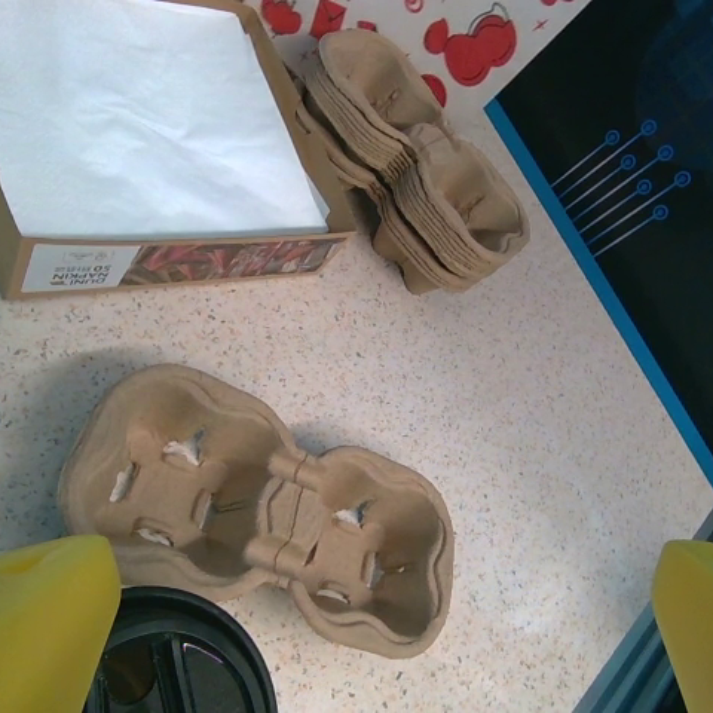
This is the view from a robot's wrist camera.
<question>Please provide the camera-relative position of the two-cup cardboard carrier as an (x, y, z) triple in centimeters, using the convention x right, y down, z forward.</question>
<answer>(-5.1, 7.6, 29.1)</answer>
